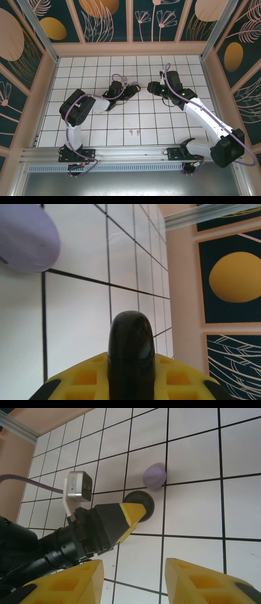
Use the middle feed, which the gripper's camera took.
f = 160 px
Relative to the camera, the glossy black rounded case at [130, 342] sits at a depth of 65 mm.
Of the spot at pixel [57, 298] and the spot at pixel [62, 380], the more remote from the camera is the spot at pixel [57, 298].
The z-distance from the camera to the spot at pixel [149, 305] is 365 mm.
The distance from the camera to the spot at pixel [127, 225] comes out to 291 mm.
